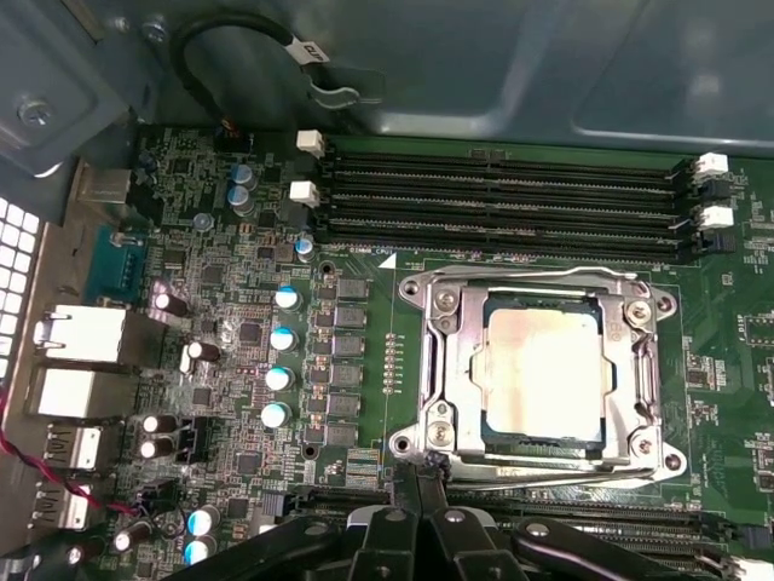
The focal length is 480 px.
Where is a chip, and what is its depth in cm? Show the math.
Pixel: (340, 435)
Edge pixels: (325, 435), (357, 435)
Size in the image = 357 - 325 = 32 px
Actual size ≈ 1.1 cm
Depth = focal length × actual size / size in the image = 480 × 1.1 / 32 = 16.5 cm
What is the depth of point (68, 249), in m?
0.158
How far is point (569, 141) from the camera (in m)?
0.192
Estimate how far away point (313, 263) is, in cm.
18.4
